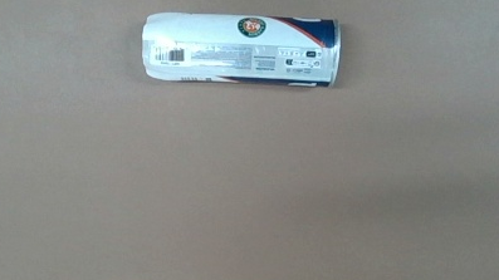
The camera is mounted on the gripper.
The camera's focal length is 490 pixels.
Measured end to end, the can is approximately 21 cm.
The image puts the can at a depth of 52 cm.
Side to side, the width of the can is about 7 cm.
